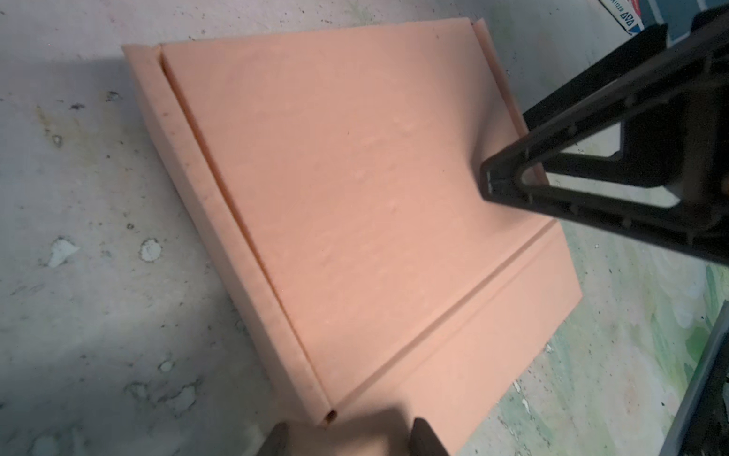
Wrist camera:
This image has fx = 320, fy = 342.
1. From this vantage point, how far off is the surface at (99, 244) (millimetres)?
98
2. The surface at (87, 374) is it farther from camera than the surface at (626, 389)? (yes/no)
No
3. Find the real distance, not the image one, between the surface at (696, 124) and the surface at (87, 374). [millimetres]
194
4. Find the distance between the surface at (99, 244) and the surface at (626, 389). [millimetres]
336
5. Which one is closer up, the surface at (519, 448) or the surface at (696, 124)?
surface at (696, 124)
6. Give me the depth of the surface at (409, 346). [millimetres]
99
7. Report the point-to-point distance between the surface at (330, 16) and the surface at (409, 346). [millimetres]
164
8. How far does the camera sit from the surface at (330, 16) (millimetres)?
177
